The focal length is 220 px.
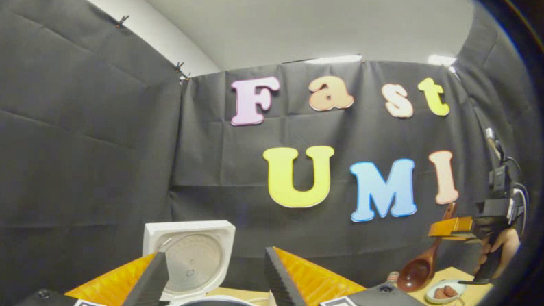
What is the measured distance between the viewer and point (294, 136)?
1138mm

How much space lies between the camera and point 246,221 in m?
1.002

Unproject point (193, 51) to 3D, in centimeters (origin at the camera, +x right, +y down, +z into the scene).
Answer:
(-103.4, -169.4, 269.4)

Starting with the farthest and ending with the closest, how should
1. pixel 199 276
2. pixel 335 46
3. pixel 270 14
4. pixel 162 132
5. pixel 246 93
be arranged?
pixel 335 46
pixel 270 14
pixel 246 93
pixel 162 132
pixel 199 276

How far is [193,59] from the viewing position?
266.2cm

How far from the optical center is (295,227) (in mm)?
962

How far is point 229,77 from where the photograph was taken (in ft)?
4.556

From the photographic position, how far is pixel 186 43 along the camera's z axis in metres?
2.515

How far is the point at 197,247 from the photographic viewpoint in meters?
0.485

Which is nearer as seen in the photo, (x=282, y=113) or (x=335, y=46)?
(x=282, y=113)

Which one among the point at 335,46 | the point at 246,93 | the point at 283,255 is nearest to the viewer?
the point at 283,255

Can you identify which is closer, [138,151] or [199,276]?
[199,276]

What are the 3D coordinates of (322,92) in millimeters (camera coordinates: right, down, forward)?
(306, -391, 1205)

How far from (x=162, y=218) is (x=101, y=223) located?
0.393m

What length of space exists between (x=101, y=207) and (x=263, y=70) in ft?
4.250

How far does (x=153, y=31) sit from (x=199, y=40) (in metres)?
0.867

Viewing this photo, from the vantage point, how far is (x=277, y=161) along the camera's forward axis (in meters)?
1.094

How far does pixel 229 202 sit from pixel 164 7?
267.8 centimetres

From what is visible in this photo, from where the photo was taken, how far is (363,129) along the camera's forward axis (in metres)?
1.078

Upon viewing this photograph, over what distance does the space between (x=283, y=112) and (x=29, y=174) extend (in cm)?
121.7

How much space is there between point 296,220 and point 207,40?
289.7 centimetres

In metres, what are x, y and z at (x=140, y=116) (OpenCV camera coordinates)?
(-0.670, -0.226, 0.966)
